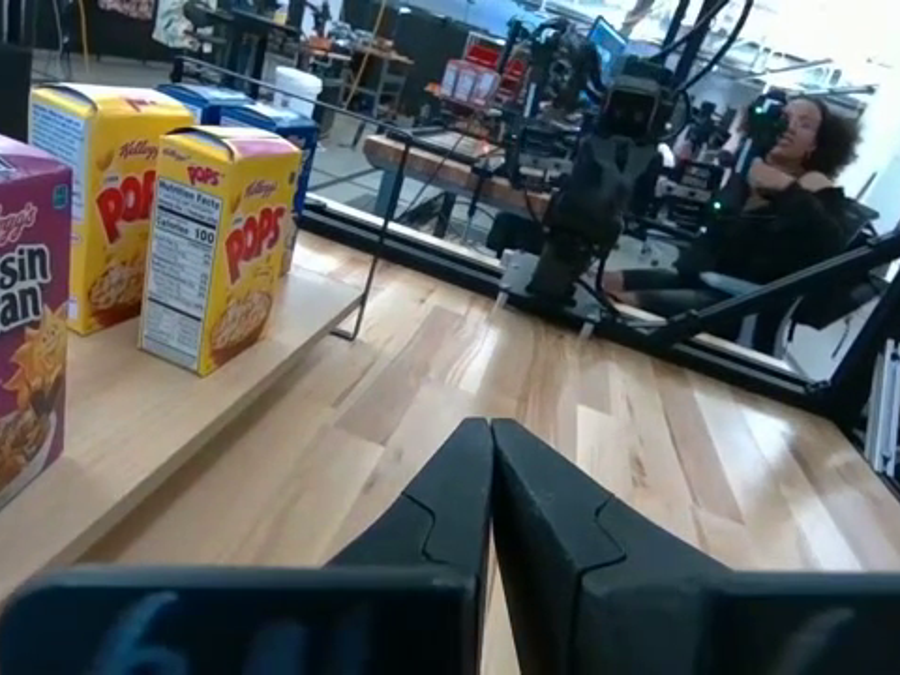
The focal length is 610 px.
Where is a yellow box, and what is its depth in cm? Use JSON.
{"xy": [225, 165], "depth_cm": 28.8}
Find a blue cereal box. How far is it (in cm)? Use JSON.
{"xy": [300, 128], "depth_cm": 43.8}
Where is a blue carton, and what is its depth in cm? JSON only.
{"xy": [205, 100], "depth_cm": 40.5}
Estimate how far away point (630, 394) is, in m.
0.608
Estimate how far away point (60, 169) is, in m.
0.203
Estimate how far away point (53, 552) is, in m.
0.213
